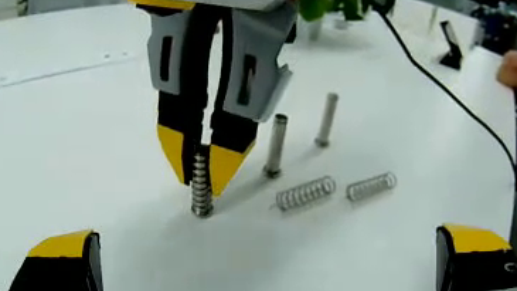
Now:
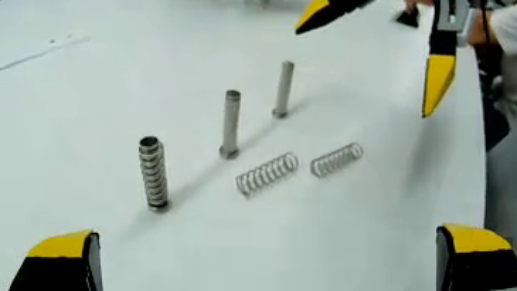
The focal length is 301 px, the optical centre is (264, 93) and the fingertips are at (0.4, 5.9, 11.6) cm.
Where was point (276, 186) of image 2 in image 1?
[313, 206]
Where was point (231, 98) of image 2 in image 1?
[279, 121]
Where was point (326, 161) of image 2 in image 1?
[361, 187]
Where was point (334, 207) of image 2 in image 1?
[366, 231]
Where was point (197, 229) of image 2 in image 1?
[235, 239]
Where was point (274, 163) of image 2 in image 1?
[312, 185]
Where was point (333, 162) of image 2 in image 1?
[368, 189]
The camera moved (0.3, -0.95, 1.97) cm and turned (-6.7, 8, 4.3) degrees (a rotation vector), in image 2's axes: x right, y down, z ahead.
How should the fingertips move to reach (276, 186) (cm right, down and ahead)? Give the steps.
Same point in image 1: (313, 206)
Lens distortion: too large to triangulate
Depth ~ 22.7 cm
Right of the camera ~ 1.0 cm
Down from the camera ~ 7.3 cm
Offset = (right, down, depth) - fingertips = (1.0, 7.3, 22.7) - (0.4, 5.9, 11.6) = (0.6, 1.4, 11.1) cm
Between the fingers? no
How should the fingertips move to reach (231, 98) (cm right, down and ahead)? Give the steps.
Same point in image 1: (279, 121)
Lens distortion: small
Corrected for the turn = (279, 121) rotated by (6.7, -8, -4.3) degrees = (238, 86)
Disparity in y = 86 - 98 = -12 px
Pixels from centre = 86 - 93 = -7 px
Depth = (focal length * move down - pixels from centre * move ahead) / disparity = (301 * (-0.95) - (-7) * 1.97) / (-12) = (-285.95 - (-13.79)) / (-12) = -272.16 / (-12) = 22.7 cm
Right of the camera = (x - centre x) * depth / focal length = (231 - 264) * 22.7 / 301 = -2.5 cm
Down from the camera = (y - centre y) * depth / focal length = (98 - 93) * 22.7 / 301 = 0.4 cm
Offset = (right, down, depth) - fingertips = (-2.5, 0.4, 22.7) - (0.4, 5.9, 11.6) = (-2.9, -5.5, 11.1) cm
Between the fingers? no
